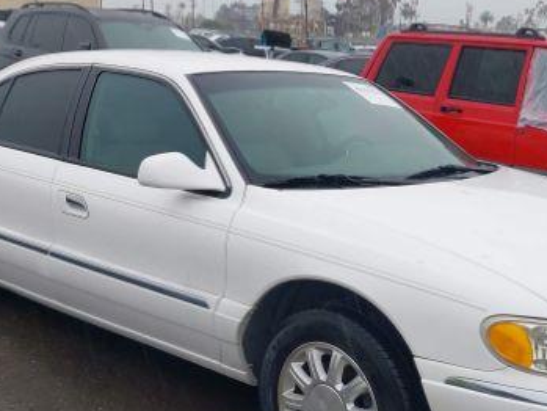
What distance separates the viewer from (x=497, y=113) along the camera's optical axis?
6628 millimetres

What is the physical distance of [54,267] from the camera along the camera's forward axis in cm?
414

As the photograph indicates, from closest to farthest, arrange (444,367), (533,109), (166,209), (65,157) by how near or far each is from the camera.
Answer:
(444,367), (166,209), (65,157), (533,109)

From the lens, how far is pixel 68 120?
429 cm

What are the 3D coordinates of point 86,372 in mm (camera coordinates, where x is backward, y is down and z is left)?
(-4156, 817, 908)

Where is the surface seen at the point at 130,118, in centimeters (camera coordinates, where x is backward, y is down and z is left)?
(-403, -40, 66)

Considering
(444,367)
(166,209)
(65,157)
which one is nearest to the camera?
(444,367)

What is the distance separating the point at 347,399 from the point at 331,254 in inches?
20.3

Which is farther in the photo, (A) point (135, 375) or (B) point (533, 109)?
(B) point (533, 109)

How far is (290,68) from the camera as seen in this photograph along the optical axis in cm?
436

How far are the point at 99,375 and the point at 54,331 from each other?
0.68 m

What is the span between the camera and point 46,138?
4374mm

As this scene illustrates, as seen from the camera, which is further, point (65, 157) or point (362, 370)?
point (65, 157)

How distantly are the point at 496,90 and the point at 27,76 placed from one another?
3.72m

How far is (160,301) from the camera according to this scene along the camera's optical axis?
3589 mm

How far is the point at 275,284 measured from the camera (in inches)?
124

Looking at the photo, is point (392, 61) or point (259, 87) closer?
point (259, 87)

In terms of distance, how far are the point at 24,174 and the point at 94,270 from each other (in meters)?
0.77

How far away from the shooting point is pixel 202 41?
681 inches

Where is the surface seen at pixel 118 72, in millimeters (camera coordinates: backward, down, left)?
(-4191, -638, 746)

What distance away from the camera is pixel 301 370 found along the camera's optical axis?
3125 mm

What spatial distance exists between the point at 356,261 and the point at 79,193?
5.36ft

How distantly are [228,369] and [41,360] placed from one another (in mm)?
1304
